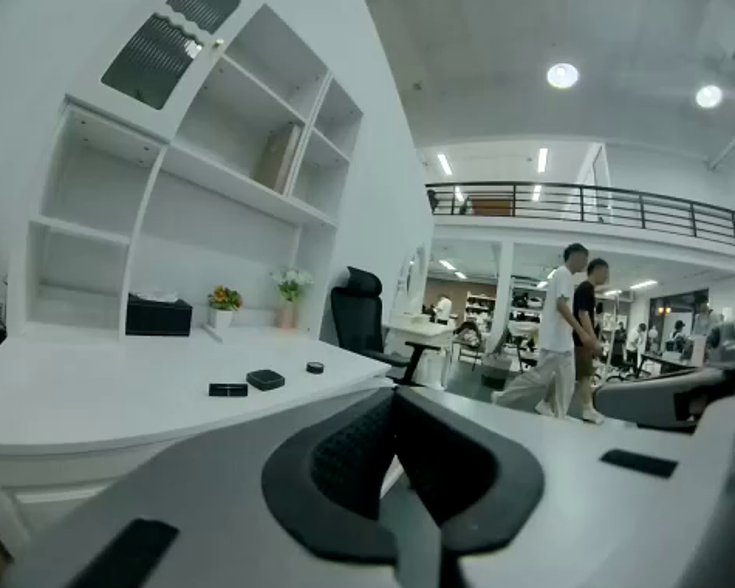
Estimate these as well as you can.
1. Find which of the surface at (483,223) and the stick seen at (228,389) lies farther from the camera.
Looks like the surface at (483,223).
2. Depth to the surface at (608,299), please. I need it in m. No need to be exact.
I'd say 3.11 m.
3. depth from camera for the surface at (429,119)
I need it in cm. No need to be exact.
Estimated at 394 cm.
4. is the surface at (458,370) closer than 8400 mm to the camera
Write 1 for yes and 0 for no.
1
